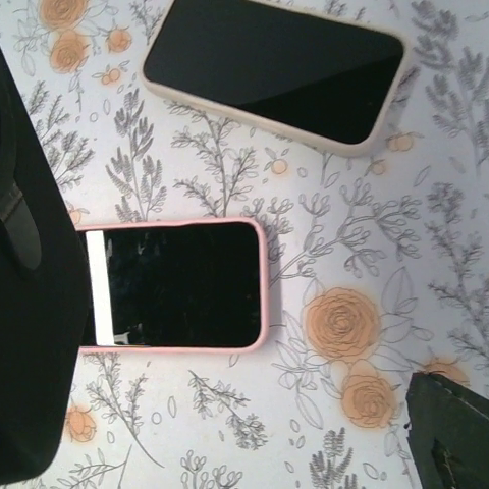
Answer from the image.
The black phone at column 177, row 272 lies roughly 6.1 inches from the fingertips.
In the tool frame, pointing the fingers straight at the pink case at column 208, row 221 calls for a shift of 0.1 inches to the left and 0.9 inches down.
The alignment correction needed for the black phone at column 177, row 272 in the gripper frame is 0.8 inches to the left and 1.9 inches down.
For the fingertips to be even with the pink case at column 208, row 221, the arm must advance 6.3 inches.
